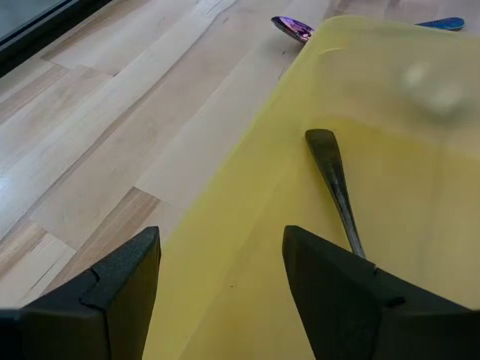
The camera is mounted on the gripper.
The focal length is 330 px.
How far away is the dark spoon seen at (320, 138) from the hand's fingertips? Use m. 0.142 m
